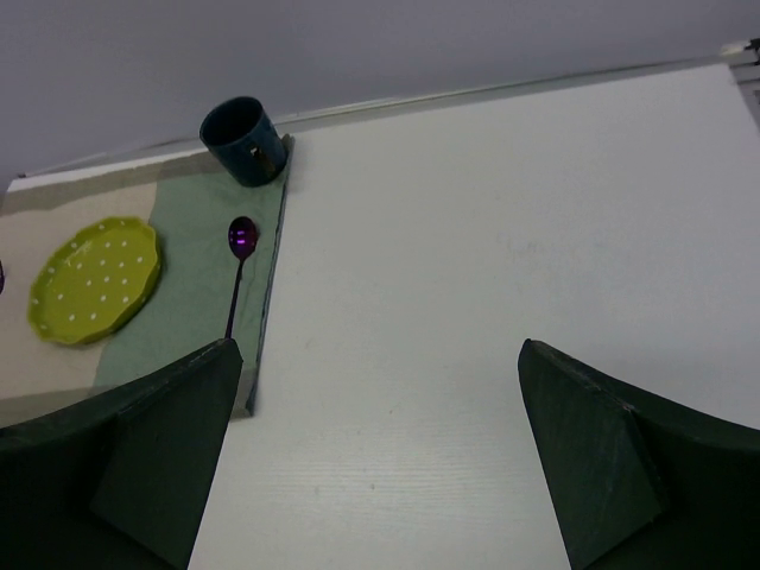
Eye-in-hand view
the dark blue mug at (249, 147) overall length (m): 0.117
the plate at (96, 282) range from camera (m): 0.619
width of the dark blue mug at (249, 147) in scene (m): 0.083
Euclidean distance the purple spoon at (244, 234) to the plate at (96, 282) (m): 0.221
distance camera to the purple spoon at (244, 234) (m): 0.579
